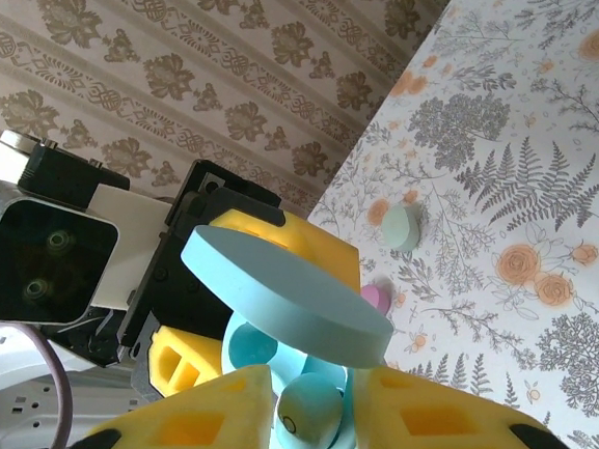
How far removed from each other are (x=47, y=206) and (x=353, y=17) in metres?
0.636

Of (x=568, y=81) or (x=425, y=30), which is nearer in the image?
(x=568, y=81)

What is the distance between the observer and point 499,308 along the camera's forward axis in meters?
0.379

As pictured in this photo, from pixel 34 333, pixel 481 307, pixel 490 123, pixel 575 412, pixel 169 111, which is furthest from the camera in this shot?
pixel 169 111

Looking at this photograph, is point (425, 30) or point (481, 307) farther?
point (425, 30)

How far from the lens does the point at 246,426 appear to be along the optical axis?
0.064 meters

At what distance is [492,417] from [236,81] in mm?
639

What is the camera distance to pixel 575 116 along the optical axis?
38.8 centimetres

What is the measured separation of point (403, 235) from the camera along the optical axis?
479mm

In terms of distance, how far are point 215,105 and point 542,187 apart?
1.552 ft

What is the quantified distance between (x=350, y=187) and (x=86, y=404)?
1.482 feet

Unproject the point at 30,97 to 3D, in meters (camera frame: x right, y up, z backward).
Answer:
(-0.366, 0.172, -0.554)

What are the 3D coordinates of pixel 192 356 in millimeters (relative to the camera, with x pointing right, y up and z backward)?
(-37, -46, -140)

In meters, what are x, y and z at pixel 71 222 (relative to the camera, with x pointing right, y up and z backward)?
(-0.078, 0.001, -0.139)

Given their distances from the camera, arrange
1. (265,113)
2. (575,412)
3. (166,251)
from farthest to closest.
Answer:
(265,113) → (575,412) → (166,251)

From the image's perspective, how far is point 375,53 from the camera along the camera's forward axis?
68.9cm

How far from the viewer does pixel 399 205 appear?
0.505 meters

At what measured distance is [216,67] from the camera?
0.617m

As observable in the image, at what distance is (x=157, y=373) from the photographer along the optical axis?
144 millimetres

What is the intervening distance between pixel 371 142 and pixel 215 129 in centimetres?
25.1

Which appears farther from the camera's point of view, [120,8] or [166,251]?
[120,8]

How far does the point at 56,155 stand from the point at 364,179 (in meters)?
0.513

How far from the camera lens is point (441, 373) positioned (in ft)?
1.320
